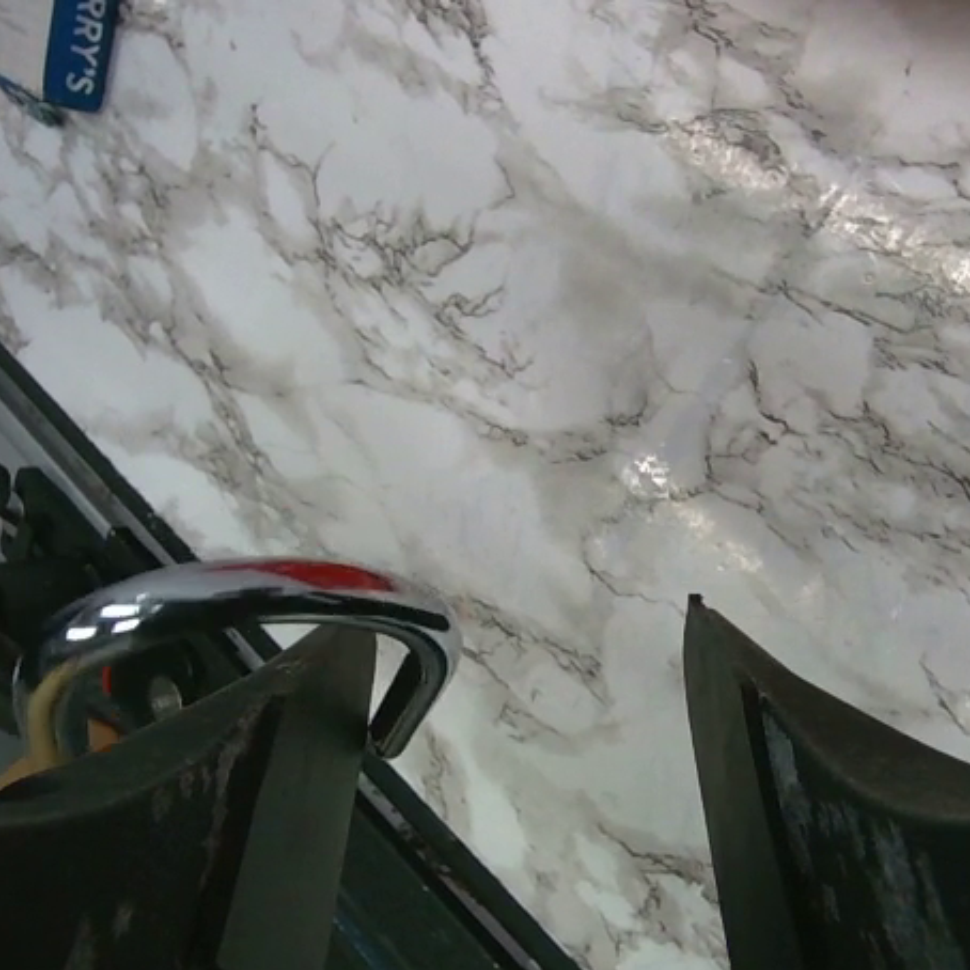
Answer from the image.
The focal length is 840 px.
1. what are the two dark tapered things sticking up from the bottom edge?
the gripper's jaws
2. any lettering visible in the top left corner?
yes, white letters
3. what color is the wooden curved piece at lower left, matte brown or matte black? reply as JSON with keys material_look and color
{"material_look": "shiny metal, not wood", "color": "silver"}
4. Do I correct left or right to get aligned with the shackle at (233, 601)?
left
